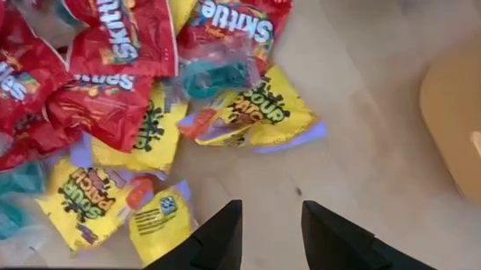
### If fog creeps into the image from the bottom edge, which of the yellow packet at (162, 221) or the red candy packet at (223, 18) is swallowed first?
the yellow packet

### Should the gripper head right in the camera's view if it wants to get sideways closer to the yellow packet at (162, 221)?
no

